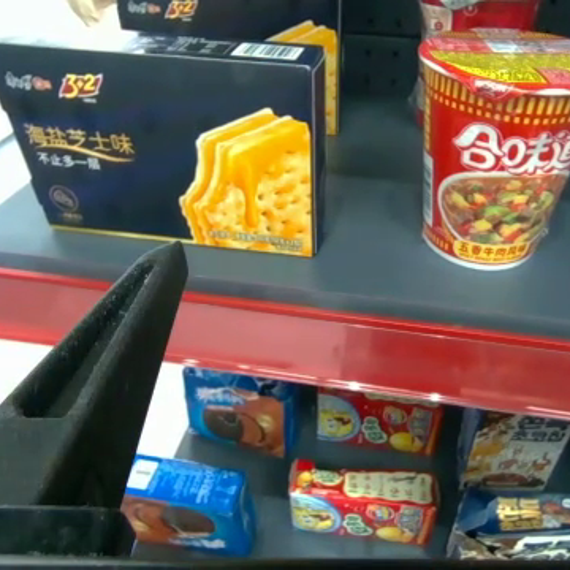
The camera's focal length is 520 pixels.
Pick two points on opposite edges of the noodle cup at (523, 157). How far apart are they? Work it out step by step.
Real size ≈ 13.5 cm
Edge pixels: (520, 32), (527, 259)
Apparent size = √((527 - 520)² + (259 - 32)²) = 227 px
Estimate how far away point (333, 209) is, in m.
0.38
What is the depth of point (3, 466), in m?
0.07
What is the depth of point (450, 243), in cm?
33.3
